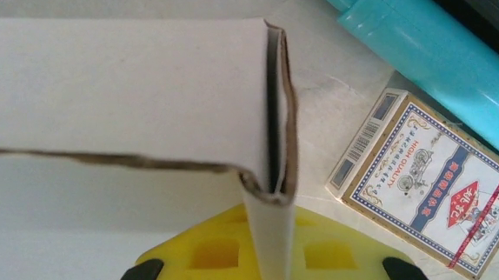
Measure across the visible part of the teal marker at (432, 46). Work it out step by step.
True span: about 3.0 cm
Opposite edges: (408, 77), (454, 20)
Span in the image = sqrt((454 - 408)^2 + (77 - 20)^2) = 73 px
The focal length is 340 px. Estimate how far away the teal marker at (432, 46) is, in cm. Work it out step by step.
Depth = focal length * true span / span in the image = 340 * 3.0 / 73 = 14.0 cm
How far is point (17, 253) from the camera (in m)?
0.149
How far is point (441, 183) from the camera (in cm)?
16.1
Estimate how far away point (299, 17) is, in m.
0.163
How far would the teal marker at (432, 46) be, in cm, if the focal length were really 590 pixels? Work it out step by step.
Depth = focal length * true span / span in the image = 590 * 3.0 / 73 = 24.2 cm
